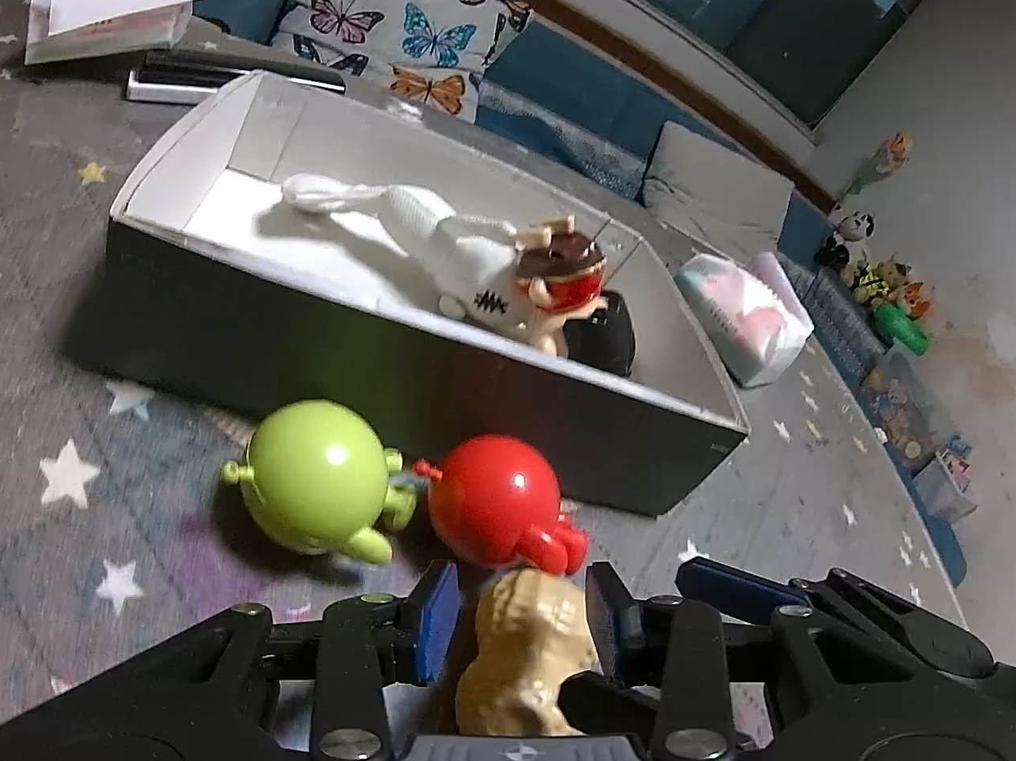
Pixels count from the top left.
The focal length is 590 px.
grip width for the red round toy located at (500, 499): 5 centimeters.
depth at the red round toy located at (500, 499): 20 centimeters.
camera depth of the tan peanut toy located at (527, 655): 18 centimeters.
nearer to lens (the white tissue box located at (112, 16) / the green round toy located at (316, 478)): The green round toy.
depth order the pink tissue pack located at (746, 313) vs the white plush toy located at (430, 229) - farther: The pink tissue pack.
